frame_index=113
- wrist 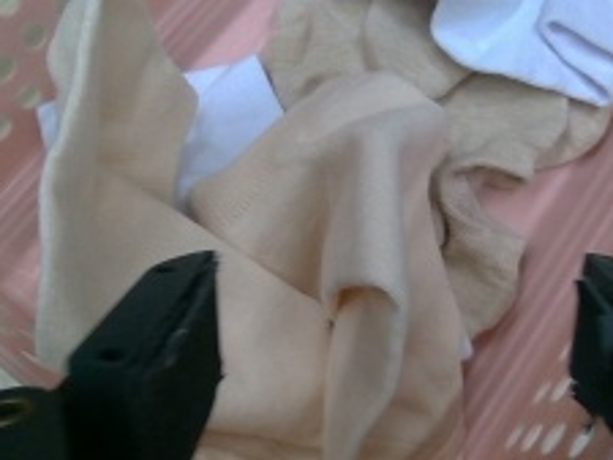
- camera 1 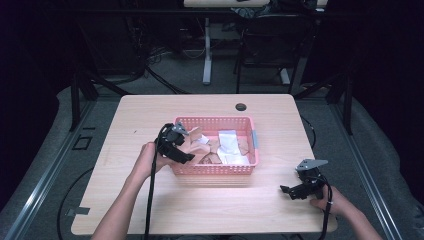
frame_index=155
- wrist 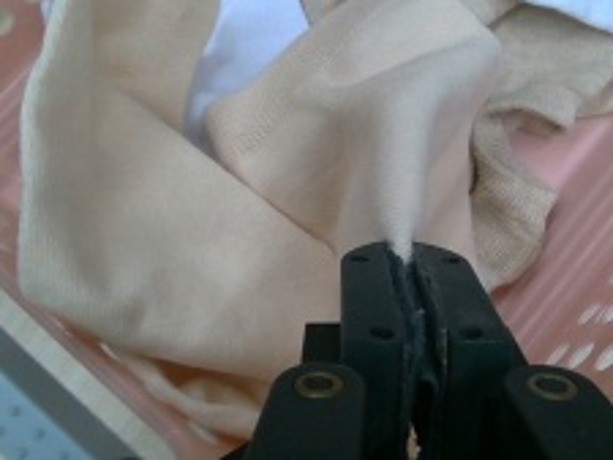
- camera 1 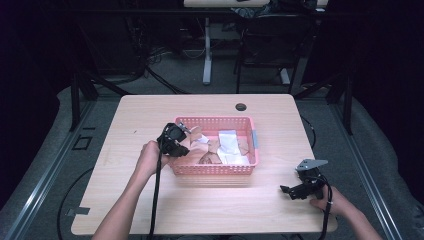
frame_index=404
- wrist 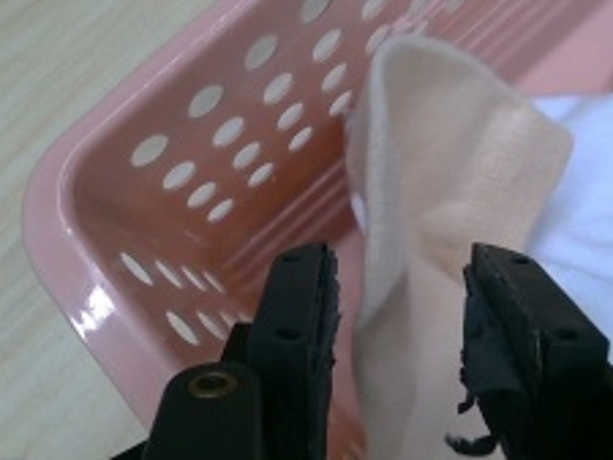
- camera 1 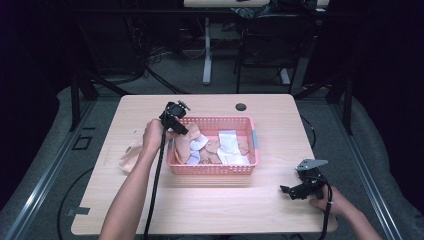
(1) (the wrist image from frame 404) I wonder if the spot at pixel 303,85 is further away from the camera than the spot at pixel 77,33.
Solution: no
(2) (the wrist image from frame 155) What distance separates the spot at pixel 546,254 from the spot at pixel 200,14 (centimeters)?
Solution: 12.9cm
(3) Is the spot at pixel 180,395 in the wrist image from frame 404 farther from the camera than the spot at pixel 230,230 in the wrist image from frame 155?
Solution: no
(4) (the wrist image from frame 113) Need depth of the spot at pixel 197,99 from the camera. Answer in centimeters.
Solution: 19.6cm
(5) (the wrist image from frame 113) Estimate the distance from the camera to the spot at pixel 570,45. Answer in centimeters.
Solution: 20.0cm
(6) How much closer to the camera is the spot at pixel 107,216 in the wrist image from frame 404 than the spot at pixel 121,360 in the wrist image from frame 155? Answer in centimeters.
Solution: 3.6cm
